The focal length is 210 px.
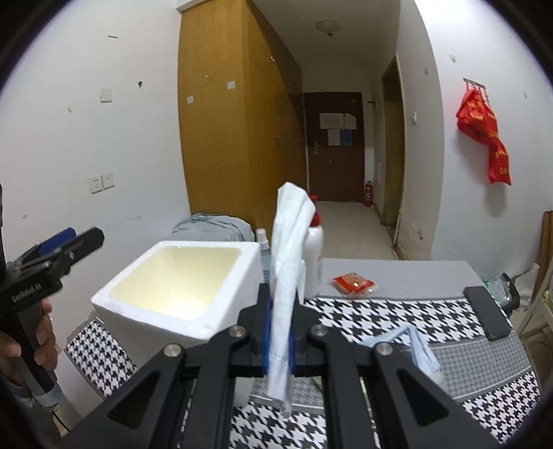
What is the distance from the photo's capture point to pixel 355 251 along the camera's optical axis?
2094mm

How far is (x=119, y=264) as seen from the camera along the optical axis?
3.351ft

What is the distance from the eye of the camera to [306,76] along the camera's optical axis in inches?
119.21

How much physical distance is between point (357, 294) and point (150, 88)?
5.521 ft

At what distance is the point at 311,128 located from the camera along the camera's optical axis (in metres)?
3.43

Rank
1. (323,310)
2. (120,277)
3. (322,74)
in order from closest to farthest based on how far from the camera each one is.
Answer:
(120,277) < (323,310) < (322,74)

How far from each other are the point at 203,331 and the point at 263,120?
176.6cm

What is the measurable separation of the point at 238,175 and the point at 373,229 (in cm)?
192.8

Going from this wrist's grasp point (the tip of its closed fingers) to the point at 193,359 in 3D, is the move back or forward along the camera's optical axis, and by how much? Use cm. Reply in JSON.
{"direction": "back", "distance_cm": 6.3}

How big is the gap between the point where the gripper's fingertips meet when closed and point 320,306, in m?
0.29

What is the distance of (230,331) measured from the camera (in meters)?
0.08

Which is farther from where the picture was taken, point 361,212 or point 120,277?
point 361,212

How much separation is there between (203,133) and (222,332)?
1.62m

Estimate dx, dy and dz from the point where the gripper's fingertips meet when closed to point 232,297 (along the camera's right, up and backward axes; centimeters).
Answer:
(-4.3, -2.2, -6.1)

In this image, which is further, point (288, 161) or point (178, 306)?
point (288, 161)

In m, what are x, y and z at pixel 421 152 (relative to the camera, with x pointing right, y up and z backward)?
(1.114, 0.635, -1.265)

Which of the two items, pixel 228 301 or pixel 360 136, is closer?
pixel 228 301

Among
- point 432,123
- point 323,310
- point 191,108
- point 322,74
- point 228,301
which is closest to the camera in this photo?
point 228,301

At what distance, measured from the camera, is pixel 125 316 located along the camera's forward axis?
157 mm

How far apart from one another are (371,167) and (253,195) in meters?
2.80

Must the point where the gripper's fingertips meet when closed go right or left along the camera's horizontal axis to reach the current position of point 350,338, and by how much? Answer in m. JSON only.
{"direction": "right", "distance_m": 0.121}

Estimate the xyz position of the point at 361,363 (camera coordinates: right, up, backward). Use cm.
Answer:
(3.1, -4.7, -6.3)

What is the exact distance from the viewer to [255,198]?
1.57 m

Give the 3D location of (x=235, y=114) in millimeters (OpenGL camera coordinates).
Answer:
(-288, 834, -1271)

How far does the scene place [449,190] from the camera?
3.173 ft

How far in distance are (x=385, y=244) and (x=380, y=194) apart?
1005 millimetres

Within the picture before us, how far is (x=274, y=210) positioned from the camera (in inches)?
79.81
